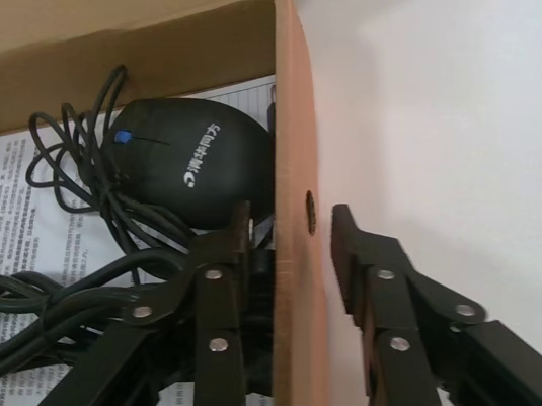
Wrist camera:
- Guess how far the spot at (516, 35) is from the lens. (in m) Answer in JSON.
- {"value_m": 0.247}
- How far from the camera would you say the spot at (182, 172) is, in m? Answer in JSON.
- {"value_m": 0.232}
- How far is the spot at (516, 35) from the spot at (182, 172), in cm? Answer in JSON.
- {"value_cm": 19.9}
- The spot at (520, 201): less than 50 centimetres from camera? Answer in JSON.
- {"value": true}
